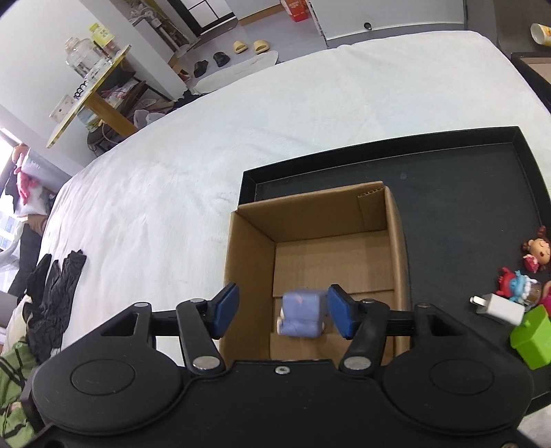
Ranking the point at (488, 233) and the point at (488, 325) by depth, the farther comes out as the point at (488, 233).
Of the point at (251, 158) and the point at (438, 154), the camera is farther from the point at (251, 158).
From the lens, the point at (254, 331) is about 25.7 centimetres away.
